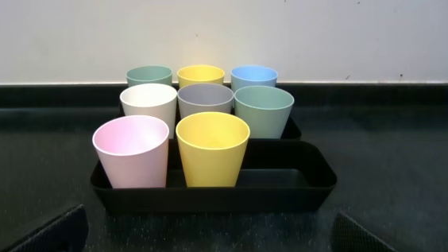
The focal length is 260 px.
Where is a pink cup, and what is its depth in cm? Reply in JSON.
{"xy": [129, 140], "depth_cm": 29.2}
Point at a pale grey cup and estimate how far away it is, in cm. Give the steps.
Position in the image: (203, 98)
Edges: (178, 102), (233, 96)
Size in the image = √((233 - 178)² + (102 - 96)²) = 55 px
Physical size ≈ 7.5 cm
Depth = focal length × physical size / size in the image = 260 × 7.5 / 55 = 35.5 cm
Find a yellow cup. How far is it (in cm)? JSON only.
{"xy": [212, 132], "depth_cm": 29.8}
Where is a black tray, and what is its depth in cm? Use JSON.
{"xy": [277, 159], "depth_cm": 33.2}
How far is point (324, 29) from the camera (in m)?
0.428
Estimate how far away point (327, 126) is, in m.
0.442
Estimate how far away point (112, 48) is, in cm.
44.5
